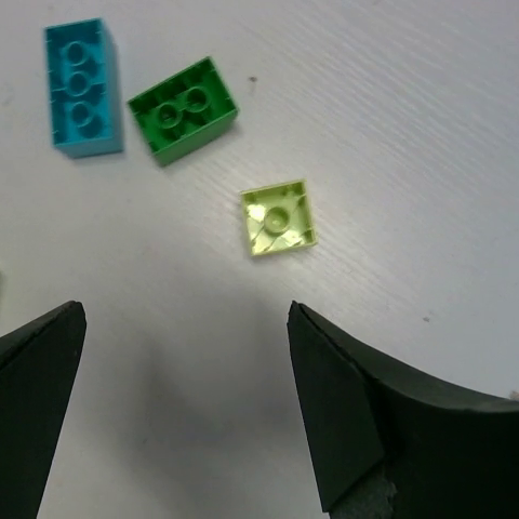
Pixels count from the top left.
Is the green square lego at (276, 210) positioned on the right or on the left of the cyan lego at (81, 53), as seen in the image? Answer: right
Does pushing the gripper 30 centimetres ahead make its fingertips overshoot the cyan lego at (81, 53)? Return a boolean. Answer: true
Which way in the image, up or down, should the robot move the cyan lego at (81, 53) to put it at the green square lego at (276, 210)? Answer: down
